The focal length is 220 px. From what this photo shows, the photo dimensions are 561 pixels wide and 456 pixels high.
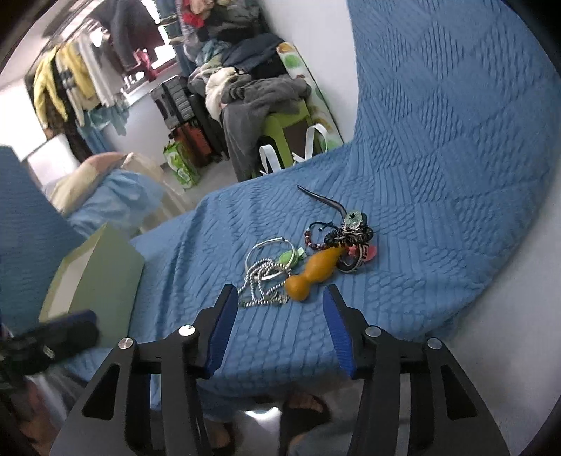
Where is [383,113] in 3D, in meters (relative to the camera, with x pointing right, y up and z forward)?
(0.159, 0.182, 0.262)

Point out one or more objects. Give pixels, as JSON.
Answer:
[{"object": "clothes rack", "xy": [81, 81]}]

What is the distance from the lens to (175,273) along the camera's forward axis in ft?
0.940

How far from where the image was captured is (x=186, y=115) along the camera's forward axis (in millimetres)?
1358

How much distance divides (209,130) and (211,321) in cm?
163.6

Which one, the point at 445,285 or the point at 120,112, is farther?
the point at 120,112

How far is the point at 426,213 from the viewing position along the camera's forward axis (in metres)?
0.225

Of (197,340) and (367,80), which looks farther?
(367,80)

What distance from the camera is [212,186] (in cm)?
140.1

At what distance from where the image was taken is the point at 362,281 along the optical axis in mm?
216

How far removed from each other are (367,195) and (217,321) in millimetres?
292

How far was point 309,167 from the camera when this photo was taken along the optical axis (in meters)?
0.400

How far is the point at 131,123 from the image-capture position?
172.2 cm

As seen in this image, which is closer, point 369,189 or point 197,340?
point 197,340

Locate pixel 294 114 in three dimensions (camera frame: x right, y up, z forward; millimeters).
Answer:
(57, 424, 682)

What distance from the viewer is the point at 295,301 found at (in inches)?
8.78

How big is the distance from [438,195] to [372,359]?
0.231 metres

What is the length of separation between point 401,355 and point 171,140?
185.4cm
